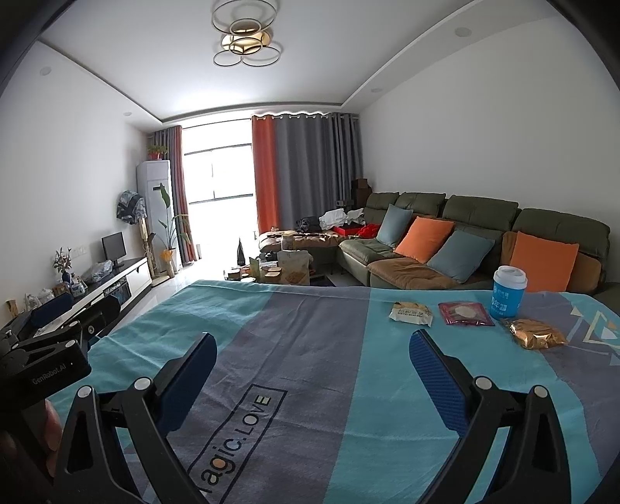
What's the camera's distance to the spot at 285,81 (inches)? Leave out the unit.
86.9
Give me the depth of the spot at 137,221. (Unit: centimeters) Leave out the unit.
249.0
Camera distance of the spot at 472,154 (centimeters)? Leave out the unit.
143.0
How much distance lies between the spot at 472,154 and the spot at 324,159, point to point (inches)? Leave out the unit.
96.4
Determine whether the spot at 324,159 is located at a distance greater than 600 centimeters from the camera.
no
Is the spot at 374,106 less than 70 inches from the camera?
no
